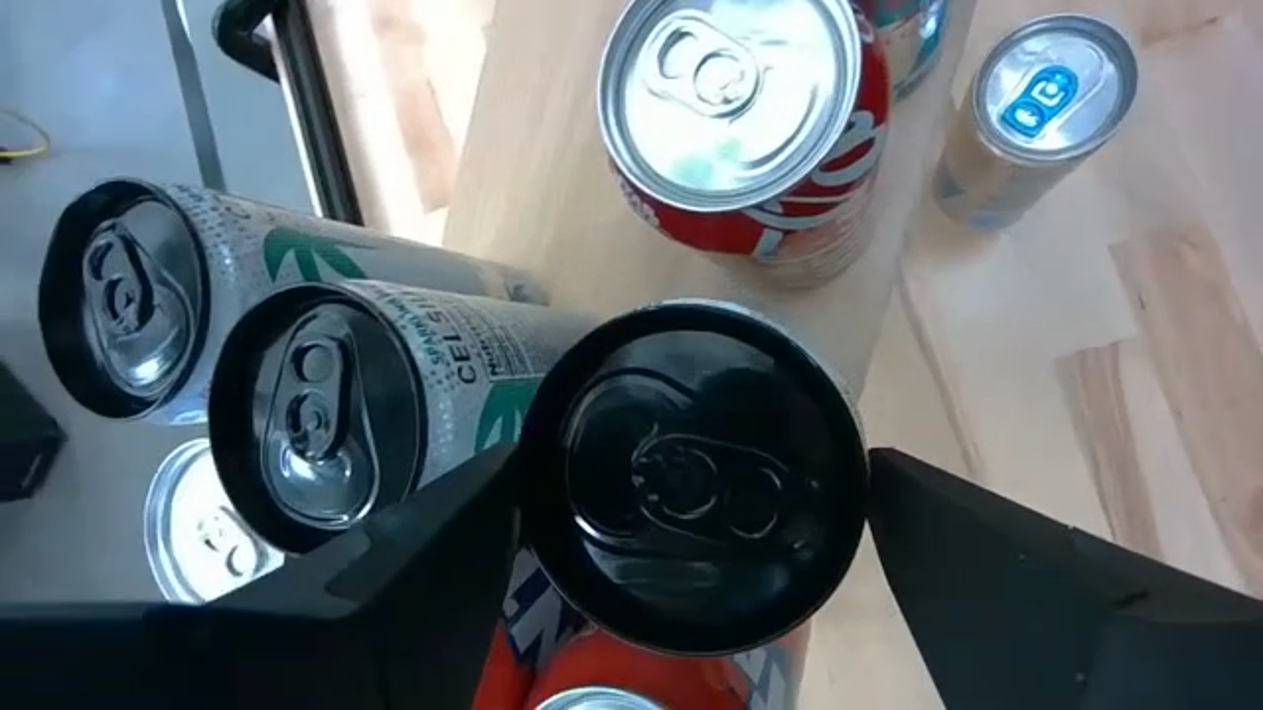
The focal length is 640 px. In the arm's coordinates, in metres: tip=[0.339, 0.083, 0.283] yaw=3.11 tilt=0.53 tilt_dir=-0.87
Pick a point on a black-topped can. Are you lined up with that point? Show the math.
Black-topped can: pixel (695, 460)
Spot straight below the gripper: (696, 472)
Error right in the picture ≈ 0.003 m
Error up in the picture ≈ 0.003 m
Picture right, in the arm's axes = (cos(yaw), sin(yaw)) = (cos(3.11), sin(3.11)) = (-1.000, 0.032)
Picture up, in the arm's axes = (-sin(yaw), cos(yaw)) = (-0.032, -1.000)
Move = error right · picture right + error up · picture up = 0.003 · (-1.000, 0.032) + 0.003 · (-0.032, -1.000) = (-0.003, -0.003) m
Goal = tip + move = (0.339, 0.083) + (-0.003, -0.003) = (0.336, 0.080) m
Distance to move = √((-0.003)² + (-0.003)²) = 0.004 m
Lined up (within 0.02 m)? 0.004 < 0.02, so yes
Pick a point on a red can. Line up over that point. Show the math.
Red can: pixel (746, 681)
Spot straight below the gripper: (696, 472)
Error right in the picture ≈ -0.001 m
Error up in the picture ≈ -0.057 m
Picture right, in the arm's axes = (cos(yaw), sin(yaw)) = (cos(3.11), sin(3.11)) = (-1.000, 0.032)
Picture up, in the arm's axes = (-sin(yaw), cos(yaw)) = (-0.032, -1.000)
Move = error right · picture right + error up · picture up = -0.001 · (-1.000, 0.032) + (-0.057) · (-0.032, -1.000) = (0.003, 0.057) m
Goal = tip + move = (0.339, 0.083) + (0.003, 0.057) = (0.342, 0.140) m
Distance to move = √(0.003² + 0.057²) = 0.057 m
Lined up to begin with (within 0.02 m)? 0.057 ≥ 0.02, so no
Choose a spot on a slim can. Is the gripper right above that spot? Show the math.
Slim can: pixel (168, 257)
Spot straight below the gripper: (696, 472)
Error right in the picture ≈ -0.110 m
Error up in the picture ≈ 0.042 m
Picture right, in the arm's axes = (cos(yaw), sin(yaw)) = (cos(3.11), sin(3.11)) = (-1.000, 0.032)
Picture up, in the arm's axes = (-sin(yaw), cos(yaw)) = (-0.032, -1.000)
Move = error right · picture right + error up · picture up = -0.110 · (-1.000, 0.032) + 0.042 · (-0.032, -1.000) = (0.109, -0.046) m
Goal = tip + move = (0.339, 0.083) + (0.109, -0.046) = (0.448, 0.037) m
Distance to move = √(0.109² + (-0.046)²) = 0.118 m
Lined up (within 0.02 m)? 0.118 ≥ 0.02, so no
